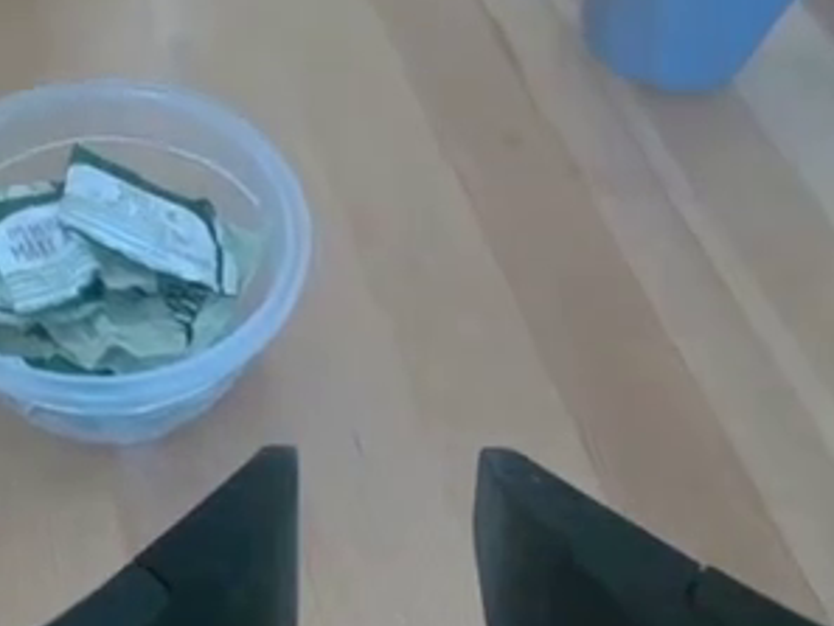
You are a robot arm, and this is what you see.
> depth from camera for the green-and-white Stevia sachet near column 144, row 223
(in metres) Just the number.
0.247
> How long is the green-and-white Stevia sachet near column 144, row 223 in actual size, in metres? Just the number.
0.048
